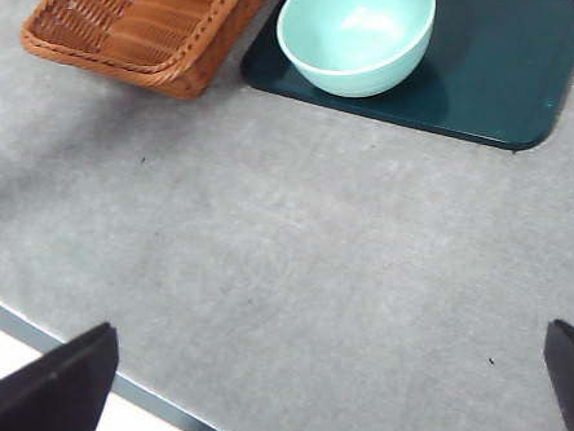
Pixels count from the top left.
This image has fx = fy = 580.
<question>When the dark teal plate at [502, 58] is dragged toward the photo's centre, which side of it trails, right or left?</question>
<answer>right</answer>
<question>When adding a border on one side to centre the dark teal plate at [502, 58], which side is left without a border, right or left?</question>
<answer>left</answer>
